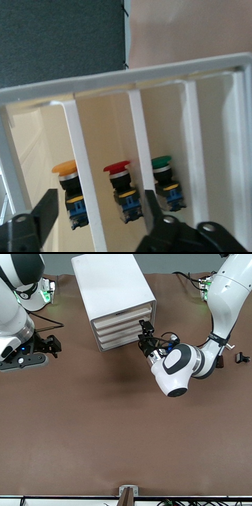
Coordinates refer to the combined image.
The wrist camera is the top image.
the red-capped button located at (121, 189) left/right from fingers = Right 2.3 centimeters
the red-capped button located at (121, 189) depth along approach from fingertips = 11.3 centimeters
end effector approach distance the green-capped button located at (166, 181) = 13.6 centimeters
the green-capped button located at (166, 181) horizontal side vs hand = Right
